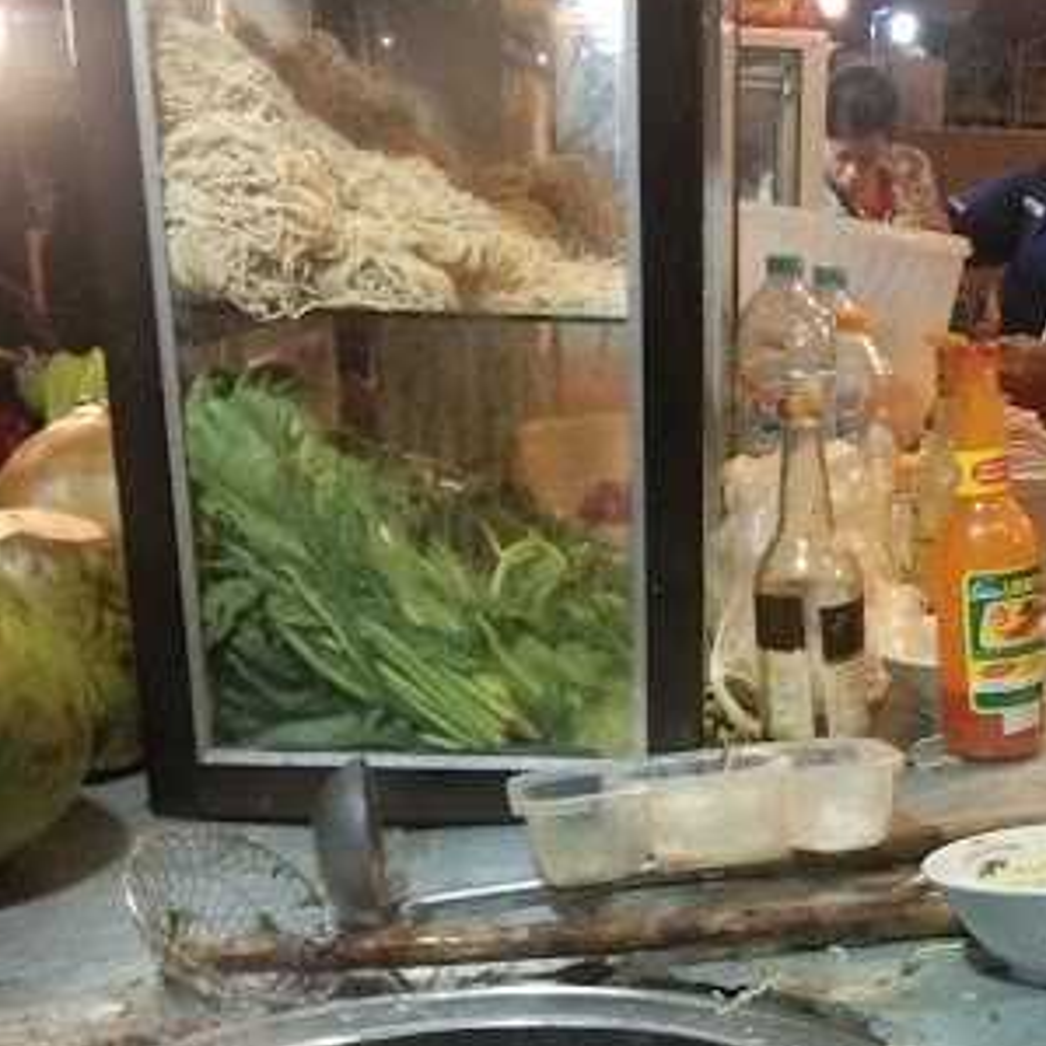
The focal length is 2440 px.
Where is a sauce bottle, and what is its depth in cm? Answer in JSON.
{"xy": [988, 582], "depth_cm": 155.8}
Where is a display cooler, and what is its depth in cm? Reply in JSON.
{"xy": [404, 250], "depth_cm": 140.9}
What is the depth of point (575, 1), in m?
1.460
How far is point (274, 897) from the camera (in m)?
1.331
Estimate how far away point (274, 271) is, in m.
1.398
